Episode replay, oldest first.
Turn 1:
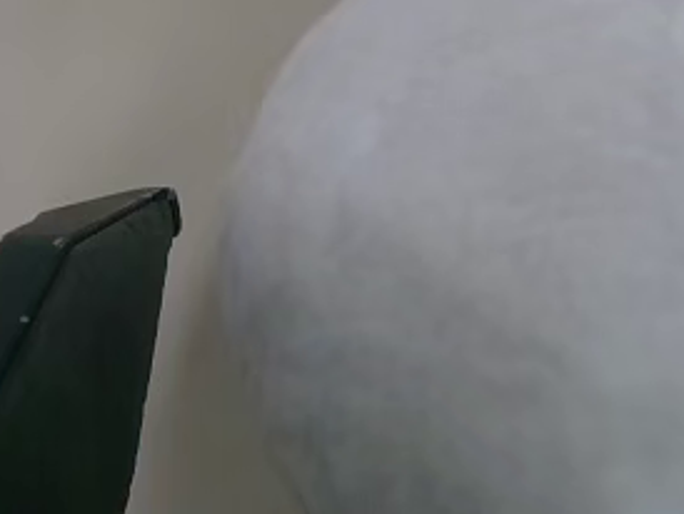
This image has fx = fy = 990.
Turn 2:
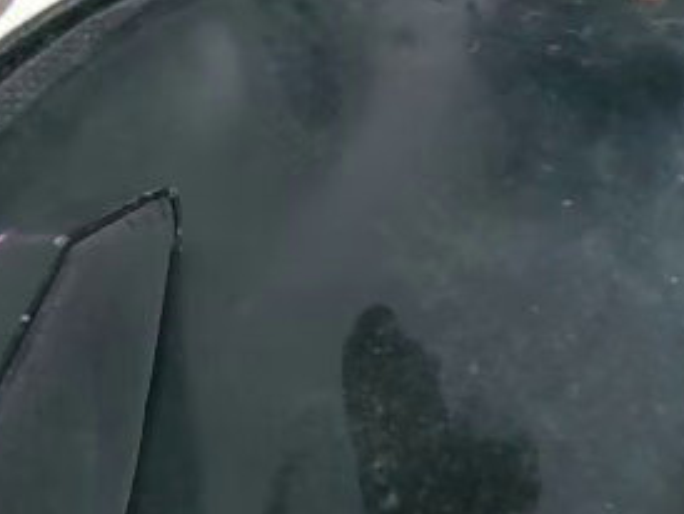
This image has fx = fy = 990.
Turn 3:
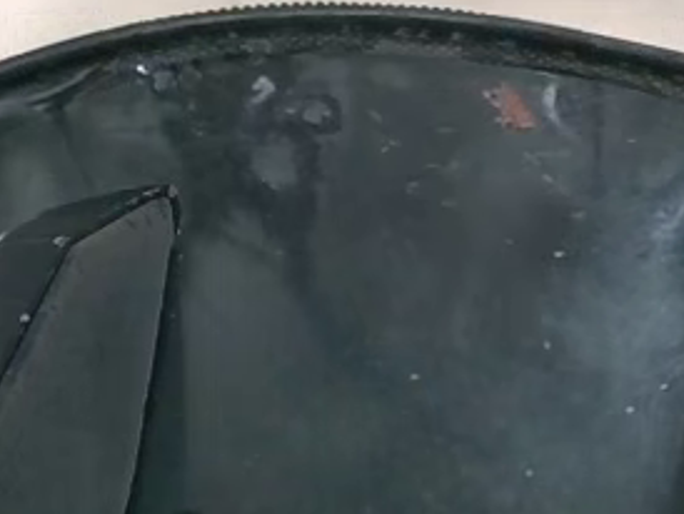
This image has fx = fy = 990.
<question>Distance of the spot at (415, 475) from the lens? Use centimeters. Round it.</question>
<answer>Approx. 10 centimeters.</answer>
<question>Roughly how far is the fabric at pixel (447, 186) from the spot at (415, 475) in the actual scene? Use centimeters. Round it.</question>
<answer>Approx. 4 centimeters.</answer>
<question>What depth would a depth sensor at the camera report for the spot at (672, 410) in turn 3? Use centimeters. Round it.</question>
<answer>Approx. 10 centimeters.</answer>
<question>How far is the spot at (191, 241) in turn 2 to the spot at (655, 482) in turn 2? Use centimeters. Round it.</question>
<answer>Approx. 5 centimeters.</answer>
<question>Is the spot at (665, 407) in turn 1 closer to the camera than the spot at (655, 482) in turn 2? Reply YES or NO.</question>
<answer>YES.</answer>
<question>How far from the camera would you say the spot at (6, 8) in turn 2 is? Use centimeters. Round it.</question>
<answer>Approx. 15 centimeters.</answer>
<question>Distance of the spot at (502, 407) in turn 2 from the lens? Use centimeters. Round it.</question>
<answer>Approx. 10 centimeters.</answer>
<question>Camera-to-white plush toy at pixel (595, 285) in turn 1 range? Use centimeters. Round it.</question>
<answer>Approx. 7 centimeters.</answer>
